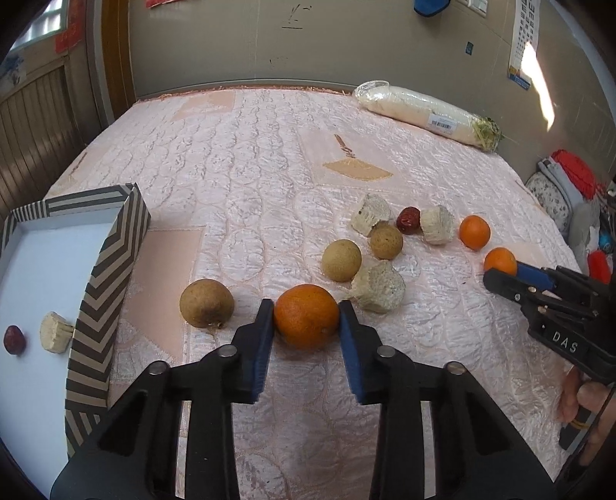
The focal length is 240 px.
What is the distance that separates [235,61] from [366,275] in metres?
0.651

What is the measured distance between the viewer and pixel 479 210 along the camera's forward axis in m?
0.222

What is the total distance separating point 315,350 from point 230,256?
78 millimetres

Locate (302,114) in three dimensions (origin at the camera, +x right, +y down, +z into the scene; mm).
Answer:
(-2, -208, 318)

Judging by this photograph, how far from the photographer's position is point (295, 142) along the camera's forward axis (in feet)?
0.837

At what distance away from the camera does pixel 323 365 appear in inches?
4.43

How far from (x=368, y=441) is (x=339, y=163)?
9.37 inches

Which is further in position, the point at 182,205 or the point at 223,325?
the point at 182,205

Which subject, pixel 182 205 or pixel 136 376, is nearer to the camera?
pixel 136 376

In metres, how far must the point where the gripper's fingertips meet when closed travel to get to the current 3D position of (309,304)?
0.029

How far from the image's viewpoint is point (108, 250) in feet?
0.331

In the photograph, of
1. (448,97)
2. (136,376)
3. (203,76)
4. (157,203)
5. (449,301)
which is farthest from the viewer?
(448,97)

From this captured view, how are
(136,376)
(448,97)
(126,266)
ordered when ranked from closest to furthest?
(136,376), (126,266), (448,97)

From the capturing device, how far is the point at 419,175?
24.4 centimetres

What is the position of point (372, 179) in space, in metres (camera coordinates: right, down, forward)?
(0.067, -0.072, 0.222)

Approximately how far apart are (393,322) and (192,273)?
0.127m

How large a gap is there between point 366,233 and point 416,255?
0.043 metres

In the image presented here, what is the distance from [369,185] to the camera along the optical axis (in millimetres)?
216

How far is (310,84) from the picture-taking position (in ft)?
1.753

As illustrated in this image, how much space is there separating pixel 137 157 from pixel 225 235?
0.189 metres

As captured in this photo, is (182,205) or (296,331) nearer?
(296,331)

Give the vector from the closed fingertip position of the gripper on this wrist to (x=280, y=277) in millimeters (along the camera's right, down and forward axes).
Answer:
(-14, -19, 12)

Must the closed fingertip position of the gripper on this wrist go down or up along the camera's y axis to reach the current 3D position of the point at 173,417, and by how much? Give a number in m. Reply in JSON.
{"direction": "down", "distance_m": 0.018}

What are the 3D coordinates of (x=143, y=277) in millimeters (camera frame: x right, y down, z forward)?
(-105, 17, 128)

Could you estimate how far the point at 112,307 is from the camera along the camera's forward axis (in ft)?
0.338

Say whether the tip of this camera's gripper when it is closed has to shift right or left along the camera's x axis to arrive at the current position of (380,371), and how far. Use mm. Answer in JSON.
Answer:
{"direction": "right", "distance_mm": 27}

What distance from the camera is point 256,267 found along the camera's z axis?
145 mm
